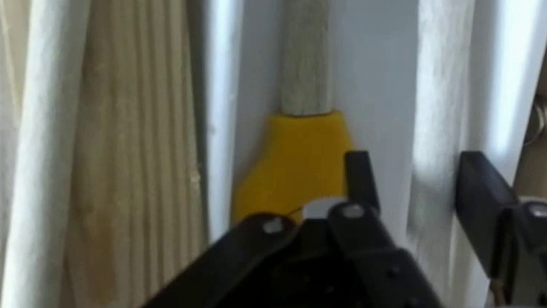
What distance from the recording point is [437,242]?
170 mm

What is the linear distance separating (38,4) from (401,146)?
13.2cm

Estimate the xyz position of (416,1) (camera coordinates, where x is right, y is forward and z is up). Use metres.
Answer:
(0.050, 0.184, 0.053)

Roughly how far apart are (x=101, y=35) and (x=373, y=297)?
0.08 metres

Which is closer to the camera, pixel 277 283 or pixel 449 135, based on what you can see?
pixel 277 283

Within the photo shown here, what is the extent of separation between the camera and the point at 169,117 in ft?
0.45

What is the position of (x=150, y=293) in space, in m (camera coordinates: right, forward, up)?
(-0.031, 0.144, -0.036)

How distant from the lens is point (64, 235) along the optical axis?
125 mm

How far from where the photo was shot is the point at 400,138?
19.9 centimetres

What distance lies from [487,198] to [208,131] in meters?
0.07

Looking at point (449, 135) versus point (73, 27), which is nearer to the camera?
point (73, 27)

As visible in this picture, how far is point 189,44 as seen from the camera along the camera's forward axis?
0.14m

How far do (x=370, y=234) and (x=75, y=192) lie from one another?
0.225 feet

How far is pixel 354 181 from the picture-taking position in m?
0.14

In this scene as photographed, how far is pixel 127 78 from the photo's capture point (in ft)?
0.43

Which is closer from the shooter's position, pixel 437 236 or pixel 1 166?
pixel 1 166

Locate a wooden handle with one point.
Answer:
(443, 59)

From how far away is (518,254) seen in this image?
11.5cm
